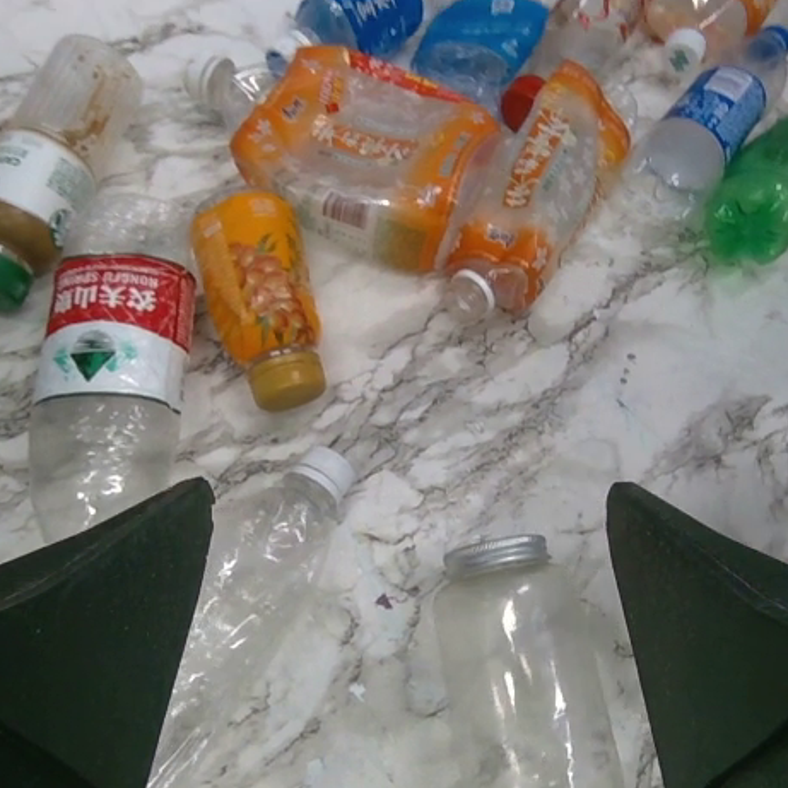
The small orange bottle @ <260, 294> width, in meters?
The estimated width of the small orange bottle @ <260, 294> is 0.056 metres.
So how far is the small orange bottle @ <260, 294> from the silver cap @ <498, 554>, in meters?
The direct distance between the small orange bottle @ <260, 294> and the silver cap @ <498, 554> works out to 0.177 metres.
From end to end, how long is the small orange bottle @ <260, 294>, in meters?
Measured along its longest side, the small orange bottle @ <260, 294> is about 0.118 metres.
Tell me the distance from the viewpoint to the white cap @ <327, 470>. In meters, please.
The distance between the camera and the white cap @ <327, 470> comes out to 0.346 metres.
From the green bottle @ <761, 192>, how far is the white cap @ <327, 470>, in meters?
Measured in 3D, the distance from the green bottle @ <761, 192> to the white cap @ <327, 470> is 0.327 metres.
Say the depth of the small orange bottle @ <260, 294>. In meters, please.
Measured from the camera, the small orange bottle @ <260, 294> is 0.344 metres away.
